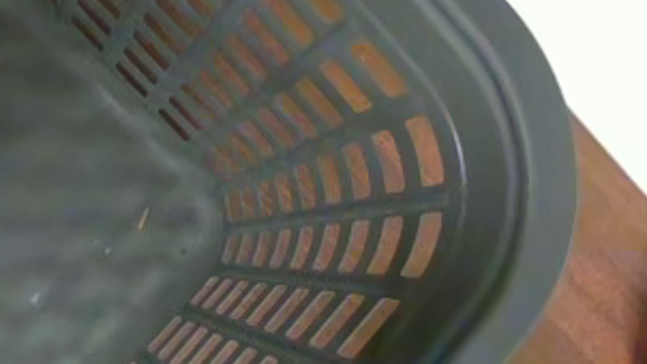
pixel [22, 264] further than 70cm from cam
No.

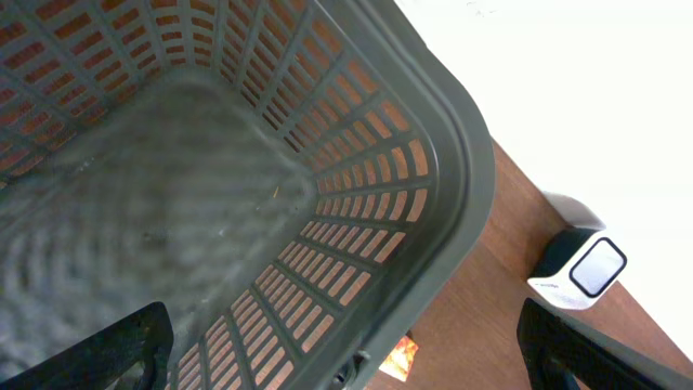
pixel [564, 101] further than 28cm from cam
Yes.

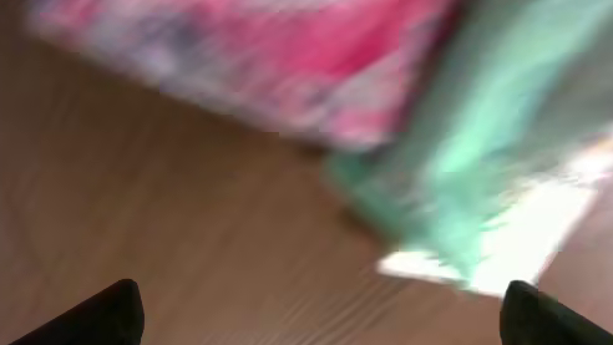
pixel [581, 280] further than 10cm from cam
Yes.

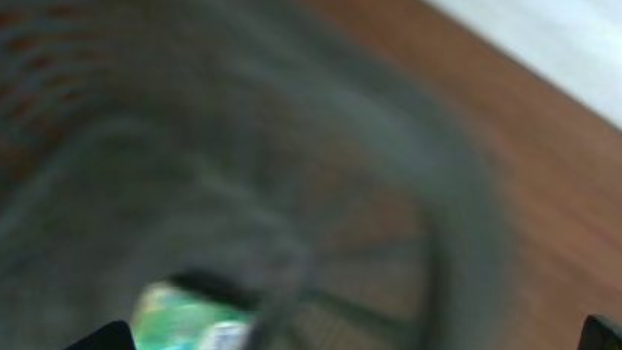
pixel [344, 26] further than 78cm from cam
No.

